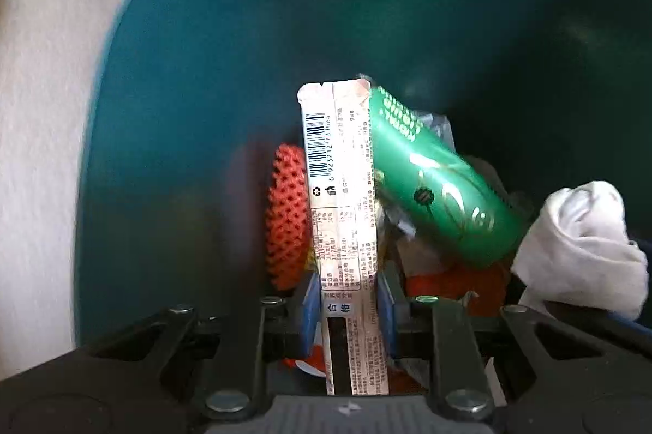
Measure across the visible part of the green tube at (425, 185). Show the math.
Actual size: about 4.3 cm
Edge pixels: (404, 209), (455, 154)
Apparent size = sqrt((455 - 404)^2 + (209 - 154)^2) = 75 px
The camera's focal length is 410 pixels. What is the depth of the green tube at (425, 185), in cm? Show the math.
Distance from the camera = focal length * actual size / apparent size = 410 * 4.3 / 75 = 23.5 cm
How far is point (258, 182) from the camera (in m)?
0.265
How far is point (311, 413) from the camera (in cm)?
5.6
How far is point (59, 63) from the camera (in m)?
0.600
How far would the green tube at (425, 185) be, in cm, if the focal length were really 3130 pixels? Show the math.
Distance from the camera = focal length * actual size / apparent size = 3130 * 4.3 / 75 = 179.5 cm
